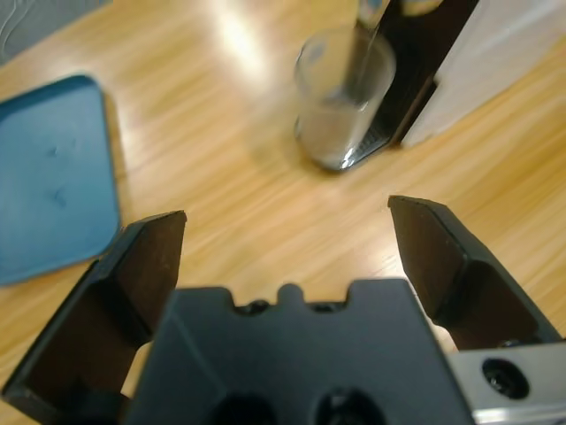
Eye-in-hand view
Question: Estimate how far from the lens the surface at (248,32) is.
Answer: Roughly 34.1 cm from the viewpoint.

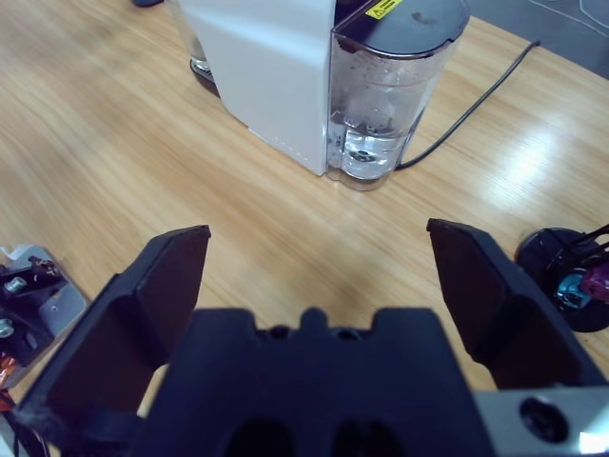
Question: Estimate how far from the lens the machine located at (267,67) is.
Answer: Roughly 25.8 cm from the viewpoint.

